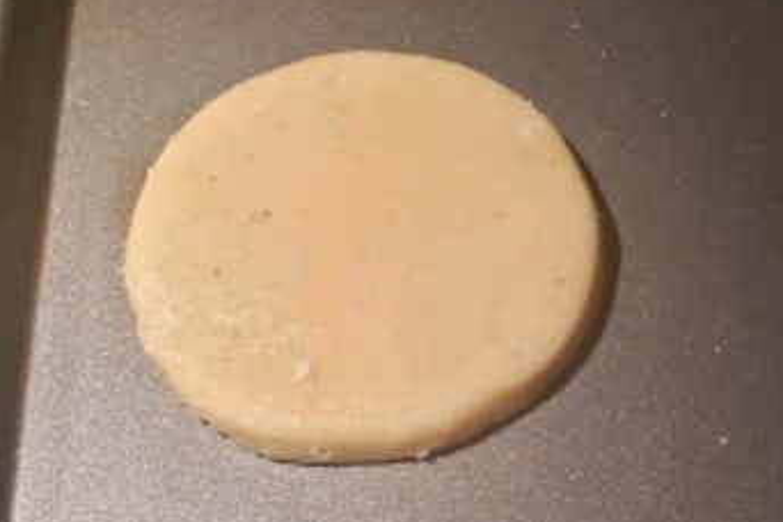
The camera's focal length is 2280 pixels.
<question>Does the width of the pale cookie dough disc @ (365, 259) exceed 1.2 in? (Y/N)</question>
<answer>Y</answer>
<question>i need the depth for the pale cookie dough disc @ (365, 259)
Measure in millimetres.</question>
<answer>approximately 332 mm</answer>
